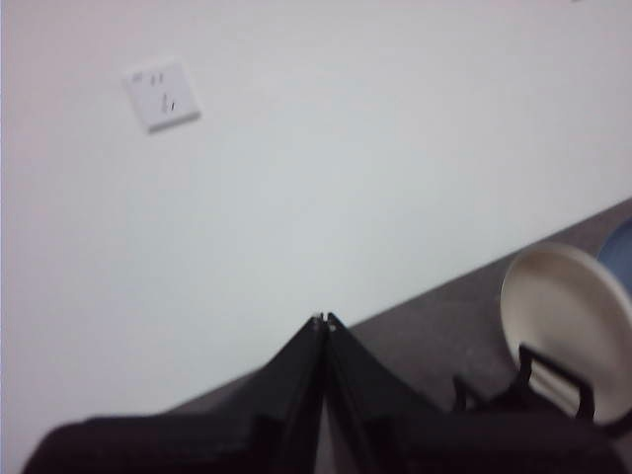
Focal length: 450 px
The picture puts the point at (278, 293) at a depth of 82.6 cm.
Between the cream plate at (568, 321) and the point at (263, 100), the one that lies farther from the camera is the point at (263, 100).
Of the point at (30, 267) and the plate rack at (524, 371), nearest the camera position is the plate rack at (524, 371).
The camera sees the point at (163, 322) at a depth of 76.6 cm.
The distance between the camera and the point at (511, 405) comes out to 56.0 cm.
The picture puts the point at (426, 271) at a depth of 92.9 cm.
